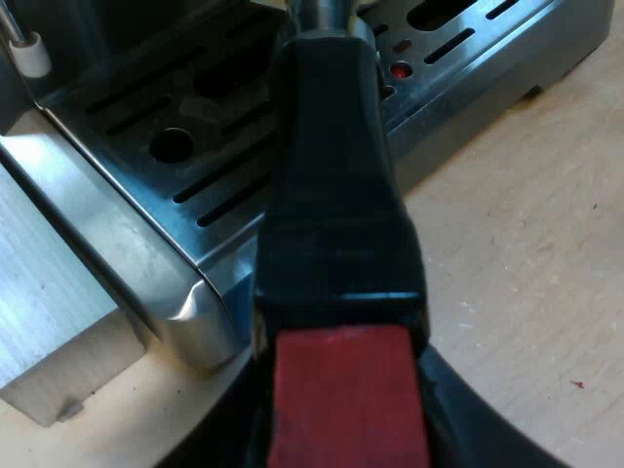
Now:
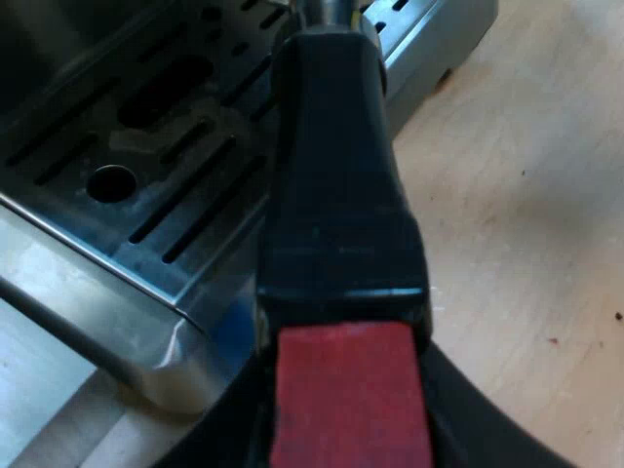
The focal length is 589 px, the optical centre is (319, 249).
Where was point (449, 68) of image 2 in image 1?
[538, 86]
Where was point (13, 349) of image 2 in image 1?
[53, 275]
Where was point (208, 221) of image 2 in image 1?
[248, 195]
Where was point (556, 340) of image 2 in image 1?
[581, 384]
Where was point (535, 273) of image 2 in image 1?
[579, 312]
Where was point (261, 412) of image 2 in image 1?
on the gripper
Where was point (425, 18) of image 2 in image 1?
[518, 31]
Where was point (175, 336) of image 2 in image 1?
[192, 294]
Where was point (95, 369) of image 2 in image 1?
[117, 307]
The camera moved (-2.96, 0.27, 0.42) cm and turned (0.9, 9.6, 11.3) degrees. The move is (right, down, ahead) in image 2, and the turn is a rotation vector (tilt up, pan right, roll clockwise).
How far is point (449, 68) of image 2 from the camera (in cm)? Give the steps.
Match in image 1: (538, 86)
Lens distortion: small
With the camera's turn undone = (538, 86) rotated by (-0.9, -9.6, -11.3) degrees = (398, 74)
Parallax in x = 398 - 449 = -51 px
Pixels from centre = 398 - 319 = 79 px
Depth = (focal length · move right - pixels from centre · move ahead) / parallax = (589 · (-2.96) - 79 · 0.42) / (-51) = (-1743.44 - 33.18) / (-51) = -1776.62 / (-51) = 34.8 cm
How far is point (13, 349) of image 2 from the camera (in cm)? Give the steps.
Match in image 1: (53, 275)
Lens distortion: small
With the camera's turn undone = (53, 275) rotated by (-0.9, -9.6, -11.3) degrees = (-64, 354)
Parallax in x = -64 - 13 = -77 px
Pixels from centre = -64 - 319 = -383 px
Depth = (focal length · move right - pixels from centre · move ahead) / parallax = (589 · (-2.96) - (-383) · 0.42) / (-77) = (-1743.44 - (-160.86)) / (-77) = -1582.58 / (-77) = 20.6 cm
